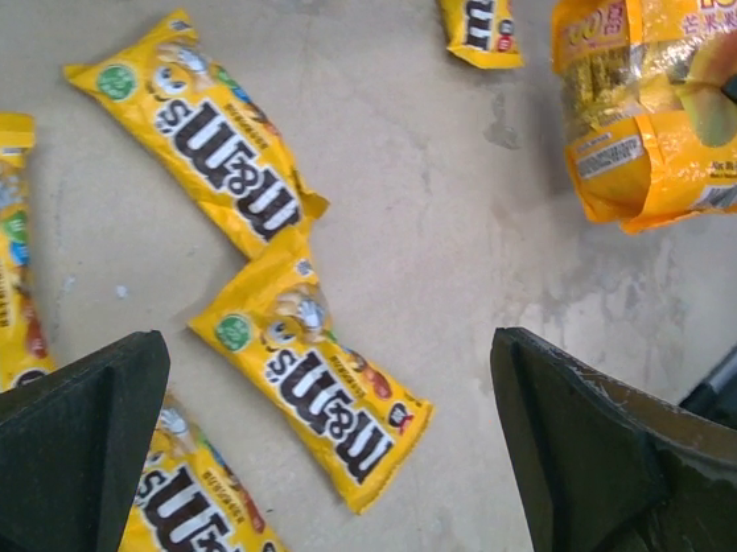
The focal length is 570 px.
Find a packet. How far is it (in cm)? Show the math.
Pixel: (167, 91)
Edges: (128, 49), (274, 235)
Size in pixels = sqrt((274 - 128)^2 + (235 - 49)^2) = 236 px
Actual size: about 10.4 cm
Depth = focal length * actual size / size in pixels = 570 * 10.4 / 236 = 25.1 cm
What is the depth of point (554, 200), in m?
0.411
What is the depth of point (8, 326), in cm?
19.8
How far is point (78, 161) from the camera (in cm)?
24.4
